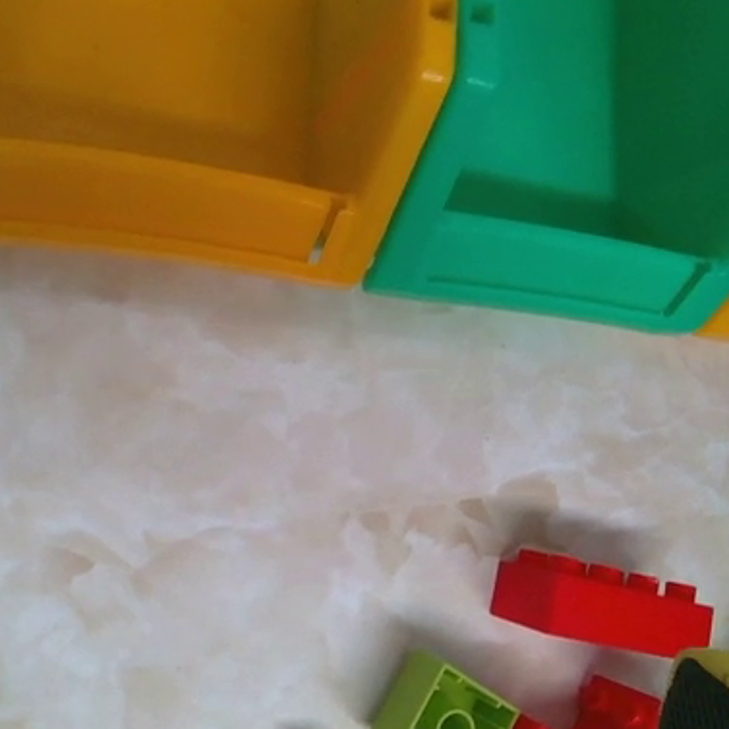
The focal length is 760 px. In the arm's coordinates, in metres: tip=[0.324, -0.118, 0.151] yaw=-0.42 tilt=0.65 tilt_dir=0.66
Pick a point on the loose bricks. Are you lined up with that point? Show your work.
Loose bricks: pixel (445, 724)
Where the gripper would land if lowered straight down: (128, 566)
Gap right in the picture ≈ 0.096 m
Gap up in the picture ≈ -0.049 m
Picture right, in the arm's axes = (cos(yaw), sin(yaw)) = (cos(-0.42), sin(-0.42)) = (0.913, -0.408)
Picture up, in the arm's axes = (-sin(yaw), cos(yaw)) = (0.408, 0.913)
Move = gap right · picture right + gap up · picture up = 0.096 · (0.913, -0.408) + (-0.049) · (0.408, 0.913) = (0.068, -0.084) m
New position = tip + move = (0.324, -0.118) + (0.068, -0.084) = (0.392, -0.202) m
Length of the move = √(0.068² + (-0.084)²) = 0.108 m
Lined up (within 0.02 m)? 0.108 ≥ 0.02, so no
